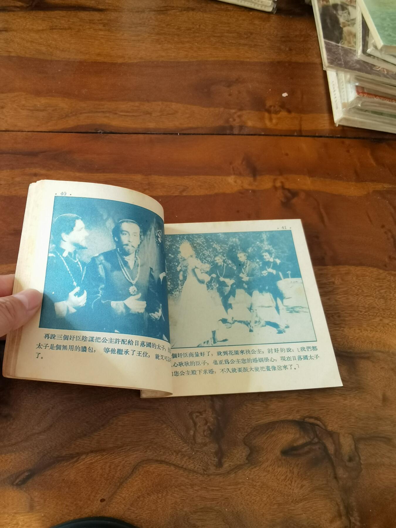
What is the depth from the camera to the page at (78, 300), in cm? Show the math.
Edge pixels: (89, 183), (89, 385)
Actual size across the line of sight ≈ 13.0 cm
Size in pixels = 385 − 183 = 202 px
Focal length ≈ 410 px
Distance from the camera = focal length × actual size ÷ size in pixels = 410 × 13.0 ÷ 202 = 26.4 cm
